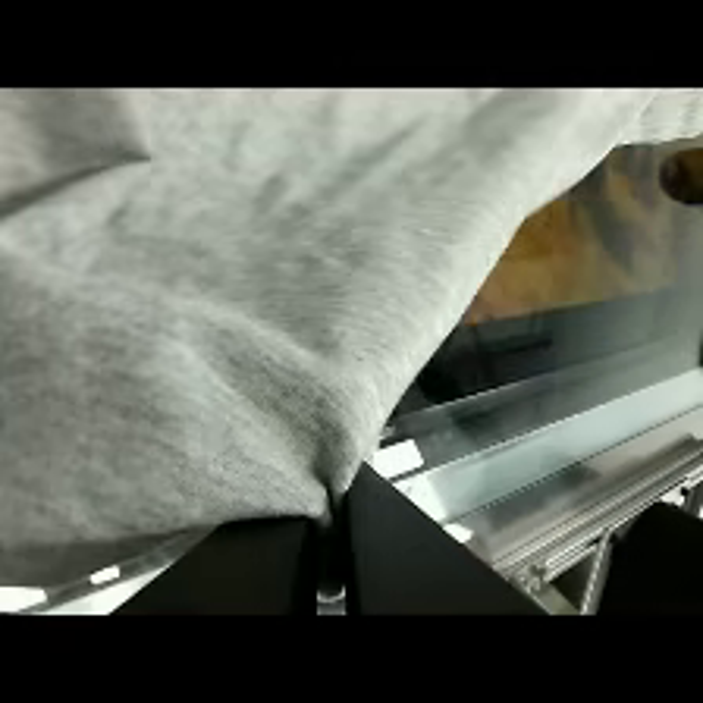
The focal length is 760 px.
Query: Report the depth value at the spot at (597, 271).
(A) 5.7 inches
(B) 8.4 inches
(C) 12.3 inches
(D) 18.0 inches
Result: (D) 18.0 inches
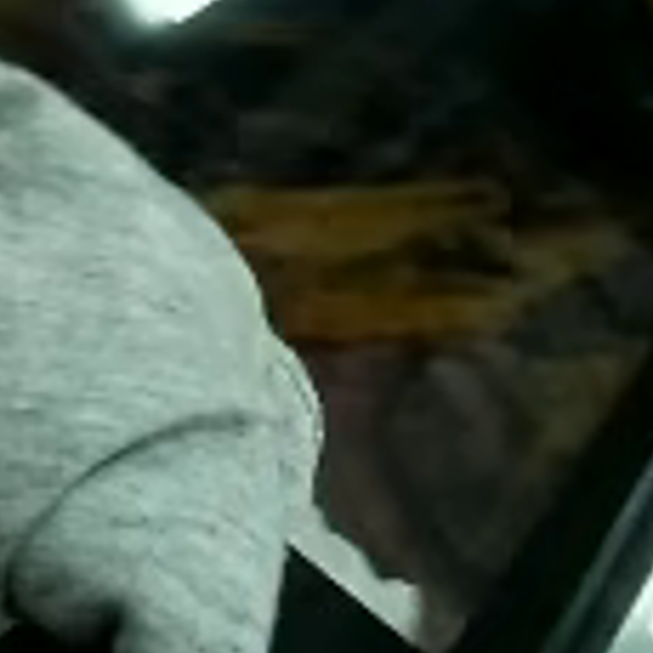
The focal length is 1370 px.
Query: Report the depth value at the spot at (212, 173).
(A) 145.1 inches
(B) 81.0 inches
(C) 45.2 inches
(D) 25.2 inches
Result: (D) 25.2 inches
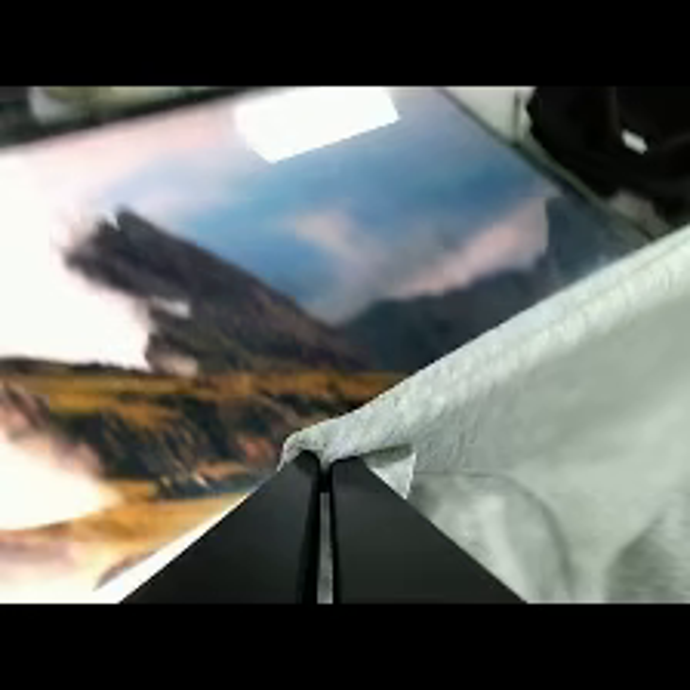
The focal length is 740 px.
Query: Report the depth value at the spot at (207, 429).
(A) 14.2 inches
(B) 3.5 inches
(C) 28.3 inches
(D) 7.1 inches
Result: (C) 28.3 inches
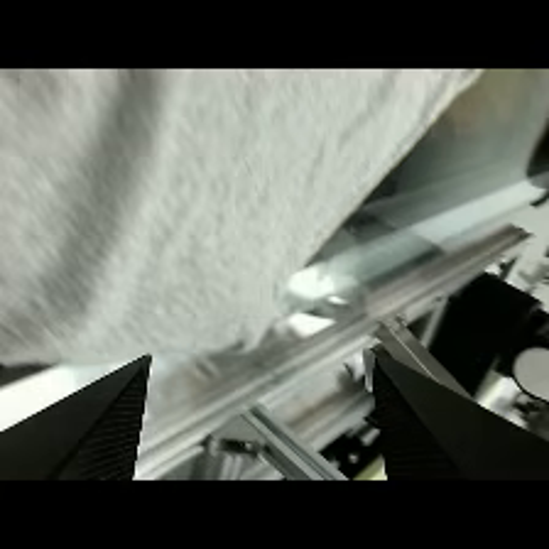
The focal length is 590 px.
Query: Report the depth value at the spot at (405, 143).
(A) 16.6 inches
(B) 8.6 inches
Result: (A) 16.6 inches
